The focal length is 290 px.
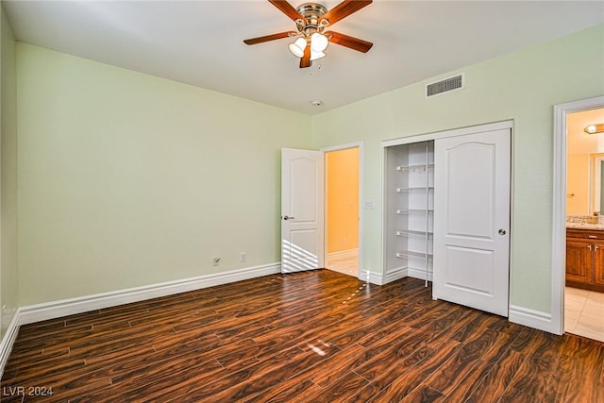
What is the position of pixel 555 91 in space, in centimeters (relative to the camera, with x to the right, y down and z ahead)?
(242, -106, 276)

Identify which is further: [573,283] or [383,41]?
[573,283]

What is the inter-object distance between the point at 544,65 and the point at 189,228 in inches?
175

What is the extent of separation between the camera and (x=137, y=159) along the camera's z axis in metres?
3.59

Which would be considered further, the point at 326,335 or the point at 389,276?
the point at 389,276

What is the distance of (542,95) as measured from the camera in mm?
2834

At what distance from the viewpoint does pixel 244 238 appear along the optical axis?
4.56 meters

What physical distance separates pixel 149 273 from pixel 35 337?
3.91 feet

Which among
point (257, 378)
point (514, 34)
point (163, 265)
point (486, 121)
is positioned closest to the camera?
point (257, 378)

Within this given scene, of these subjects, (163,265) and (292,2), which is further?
(163,265)

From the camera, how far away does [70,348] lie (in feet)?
8.20

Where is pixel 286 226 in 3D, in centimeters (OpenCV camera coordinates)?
(-26, 41, 486)

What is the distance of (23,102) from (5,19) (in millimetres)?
770

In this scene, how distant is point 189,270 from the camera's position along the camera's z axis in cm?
402

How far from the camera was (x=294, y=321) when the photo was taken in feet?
10.0

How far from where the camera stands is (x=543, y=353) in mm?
2434

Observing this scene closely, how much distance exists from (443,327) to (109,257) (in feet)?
12.4

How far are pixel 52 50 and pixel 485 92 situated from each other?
15.4ft

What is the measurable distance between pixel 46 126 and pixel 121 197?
1.00 m

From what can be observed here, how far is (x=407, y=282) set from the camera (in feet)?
14.6

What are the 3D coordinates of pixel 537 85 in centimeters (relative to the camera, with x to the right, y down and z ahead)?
(234, -115, 287)

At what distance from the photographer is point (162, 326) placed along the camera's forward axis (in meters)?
2.95

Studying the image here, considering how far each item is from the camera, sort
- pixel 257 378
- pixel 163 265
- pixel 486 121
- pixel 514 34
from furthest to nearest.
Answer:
pixel 163 265
pixel 486 121
pixel 514 34
pixel 257 378
